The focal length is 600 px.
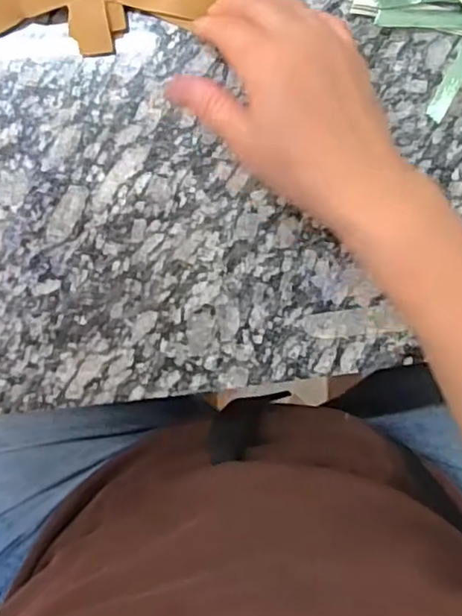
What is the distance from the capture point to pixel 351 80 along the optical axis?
270 millimetres

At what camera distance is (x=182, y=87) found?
29.5 centimetres

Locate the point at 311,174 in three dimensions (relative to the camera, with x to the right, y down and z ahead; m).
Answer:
(0.037, -0.062, 0.267)

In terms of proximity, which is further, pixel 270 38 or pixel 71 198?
pixel 71 198

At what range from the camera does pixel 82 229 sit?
354 millimetres

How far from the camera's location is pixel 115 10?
0.33m

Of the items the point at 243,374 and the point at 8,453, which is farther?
the point at 8,453

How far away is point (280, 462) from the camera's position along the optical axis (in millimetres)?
388

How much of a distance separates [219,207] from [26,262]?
11.7cm

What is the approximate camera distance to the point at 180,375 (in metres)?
0.36

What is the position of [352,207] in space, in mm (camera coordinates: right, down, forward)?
(56, -47, 268)

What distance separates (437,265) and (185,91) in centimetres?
15.2

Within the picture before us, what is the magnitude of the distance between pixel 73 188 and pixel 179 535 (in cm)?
19.3

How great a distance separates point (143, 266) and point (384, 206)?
151 mm

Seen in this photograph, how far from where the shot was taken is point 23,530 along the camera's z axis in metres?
0.49

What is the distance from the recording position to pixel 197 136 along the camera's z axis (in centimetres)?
34.1

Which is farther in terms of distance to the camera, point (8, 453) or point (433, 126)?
point (8, 453)

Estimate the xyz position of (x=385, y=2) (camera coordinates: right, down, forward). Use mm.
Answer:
(90, -176, 312)

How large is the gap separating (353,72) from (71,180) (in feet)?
0.58

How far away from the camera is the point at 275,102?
0.866ft

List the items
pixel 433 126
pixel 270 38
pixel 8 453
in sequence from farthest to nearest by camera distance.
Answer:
pixel 8 453
pixel 433 126
pixel 270 38

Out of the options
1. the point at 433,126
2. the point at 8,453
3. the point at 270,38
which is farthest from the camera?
the point at 8,453

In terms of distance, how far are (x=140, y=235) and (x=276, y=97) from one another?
0.13 m
